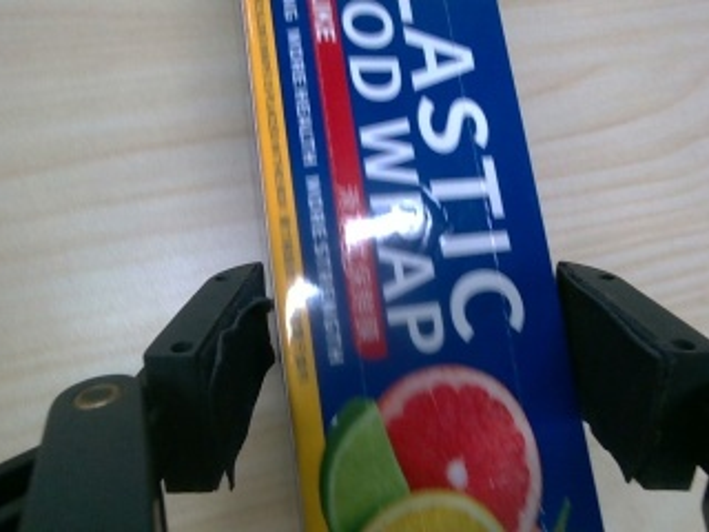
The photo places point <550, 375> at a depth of 9 cm.
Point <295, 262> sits 8 cm from the camera.
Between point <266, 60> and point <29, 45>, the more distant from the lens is point <29, 45>.
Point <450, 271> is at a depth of 9 cm.
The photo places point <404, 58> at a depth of 9 cm.
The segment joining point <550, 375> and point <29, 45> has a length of 15 cm.
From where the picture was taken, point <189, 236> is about 13 cm away.
